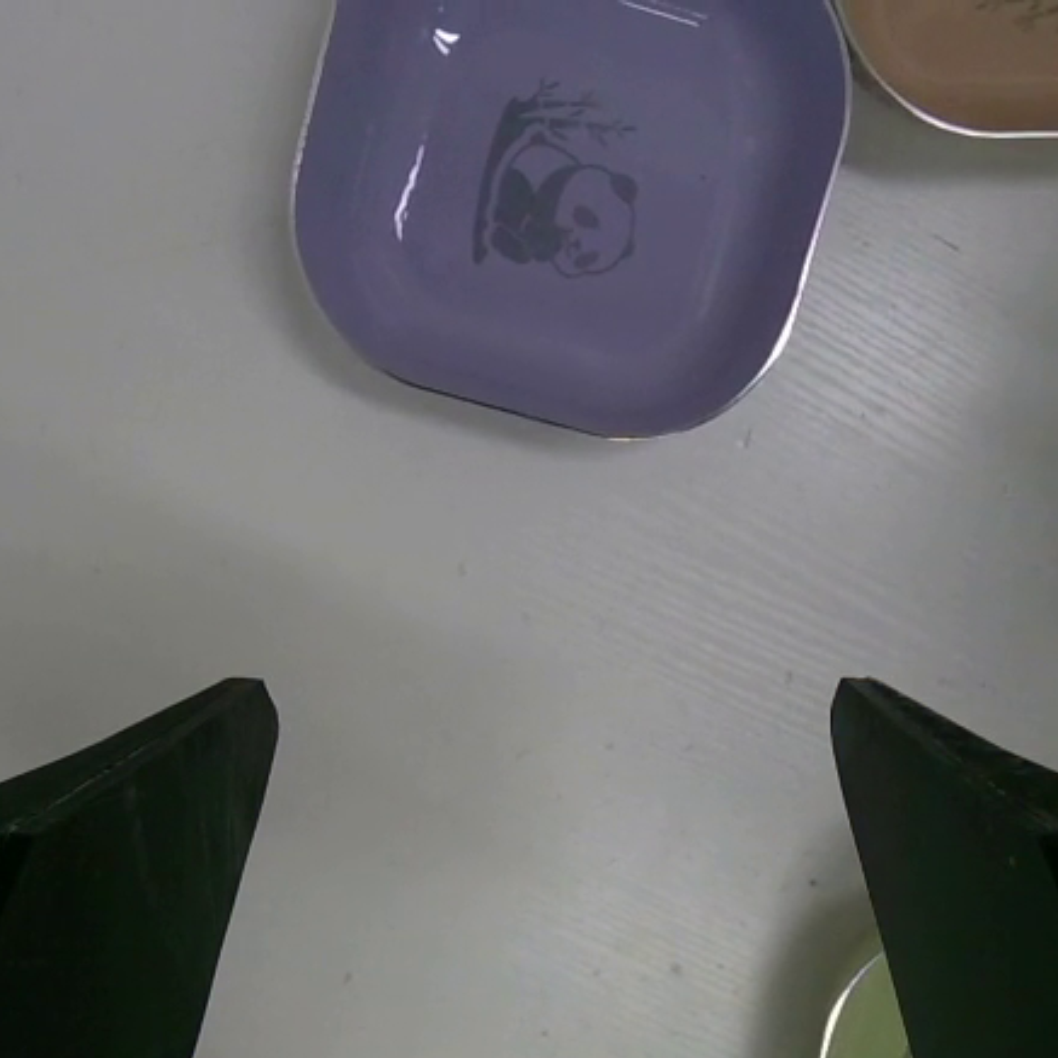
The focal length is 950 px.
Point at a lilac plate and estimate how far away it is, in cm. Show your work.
Position in the image: (560, 199)
Opposite edges: (294, 219), (819, 219)
Size in the image = 819 - 294 = 525 px
Real size ≈ 14.6 cm
Depth = focal length * real size / size in the image = 950 * 14.6 / 525 = 26.4 cm
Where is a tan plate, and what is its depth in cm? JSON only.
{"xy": [979, 66], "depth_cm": 28.7}
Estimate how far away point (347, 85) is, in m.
0.260
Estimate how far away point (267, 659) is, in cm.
30.6
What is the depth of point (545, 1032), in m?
0.328
